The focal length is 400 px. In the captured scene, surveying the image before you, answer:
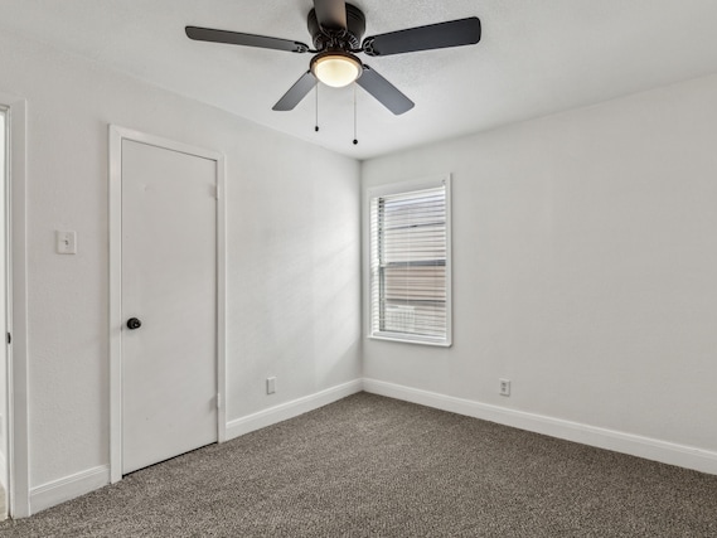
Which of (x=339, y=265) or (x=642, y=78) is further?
(x=339, y=265)

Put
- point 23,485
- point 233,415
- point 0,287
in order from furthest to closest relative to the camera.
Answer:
point 233,415, point 0,287, point 23,485

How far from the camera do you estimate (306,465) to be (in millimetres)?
2626

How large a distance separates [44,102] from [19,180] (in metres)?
0.46

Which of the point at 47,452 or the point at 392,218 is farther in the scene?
the point at 392,218

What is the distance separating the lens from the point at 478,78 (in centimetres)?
256

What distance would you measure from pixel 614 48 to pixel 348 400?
3.45 meters

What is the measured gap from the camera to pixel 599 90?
107 inches

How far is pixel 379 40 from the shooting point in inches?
70.1

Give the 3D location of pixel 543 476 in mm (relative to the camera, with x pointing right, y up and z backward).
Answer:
(1140, -1279, -2457)

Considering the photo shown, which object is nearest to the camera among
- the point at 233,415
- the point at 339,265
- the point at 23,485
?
the point at 23,485

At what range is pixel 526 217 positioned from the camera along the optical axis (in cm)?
325

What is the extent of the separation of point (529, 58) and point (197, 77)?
2038 mm

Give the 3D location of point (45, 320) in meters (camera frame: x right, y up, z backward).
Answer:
(-1.70, -0.28, -2.17)

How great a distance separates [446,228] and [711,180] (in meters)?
1.84

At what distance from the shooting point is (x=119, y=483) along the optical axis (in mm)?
2396

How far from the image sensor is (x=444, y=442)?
9.74 ft

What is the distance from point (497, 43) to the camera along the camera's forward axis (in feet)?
7.12

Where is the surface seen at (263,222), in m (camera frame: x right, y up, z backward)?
(-0.79, 0.39, -3.34)

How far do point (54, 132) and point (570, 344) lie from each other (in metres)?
3.65

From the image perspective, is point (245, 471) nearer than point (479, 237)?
Yes

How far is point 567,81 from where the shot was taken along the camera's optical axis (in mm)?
2602

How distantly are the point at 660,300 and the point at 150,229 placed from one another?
3.41m
